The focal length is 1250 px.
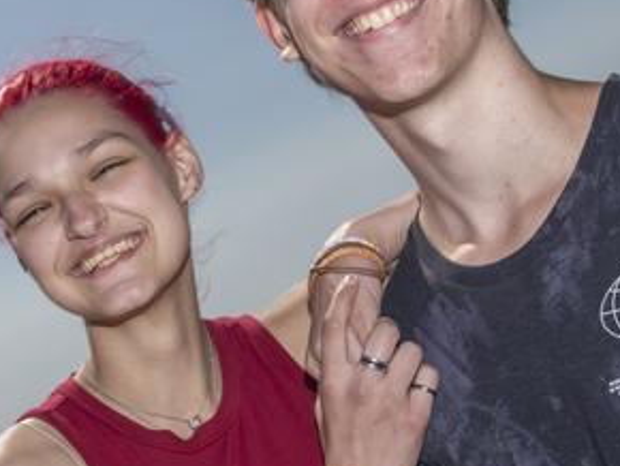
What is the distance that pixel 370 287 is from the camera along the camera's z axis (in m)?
2.41

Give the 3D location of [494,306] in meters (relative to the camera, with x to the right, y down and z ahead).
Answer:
(0.30, 0.12, 2.02)

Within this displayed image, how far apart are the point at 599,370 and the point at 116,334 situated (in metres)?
1.27

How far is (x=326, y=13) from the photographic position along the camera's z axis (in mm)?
2334

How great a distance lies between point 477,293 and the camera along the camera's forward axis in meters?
2.06

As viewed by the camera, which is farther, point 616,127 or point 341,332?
point 341,332

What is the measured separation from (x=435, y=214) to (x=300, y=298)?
38.2 inches

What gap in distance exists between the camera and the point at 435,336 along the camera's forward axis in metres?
2.16

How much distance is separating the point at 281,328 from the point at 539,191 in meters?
1.18

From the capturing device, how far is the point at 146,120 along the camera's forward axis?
2911 millimetres

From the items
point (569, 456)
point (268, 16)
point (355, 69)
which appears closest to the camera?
point (569, 456)

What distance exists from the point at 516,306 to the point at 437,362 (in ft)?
0.74

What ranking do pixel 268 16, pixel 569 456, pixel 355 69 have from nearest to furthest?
1. pixel 569 456
2. pixel 355 69
3. pixel 268 16

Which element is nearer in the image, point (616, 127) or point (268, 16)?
point (616, 127)

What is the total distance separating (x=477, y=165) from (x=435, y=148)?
10 centimetres

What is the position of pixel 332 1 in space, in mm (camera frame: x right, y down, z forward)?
(42, -429, 2314)

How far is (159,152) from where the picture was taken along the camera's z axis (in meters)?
2.90

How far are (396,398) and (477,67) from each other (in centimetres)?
59

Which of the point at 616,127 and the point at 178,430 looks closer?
the point at 616,127

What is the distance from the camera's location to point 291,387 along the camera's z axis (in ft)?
9.67

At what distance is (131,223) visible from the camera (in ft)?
8.78

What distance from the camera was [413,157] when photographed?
230cm

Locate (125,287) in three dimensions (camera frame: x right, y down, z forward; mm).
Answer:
(-390, 115, 2651)
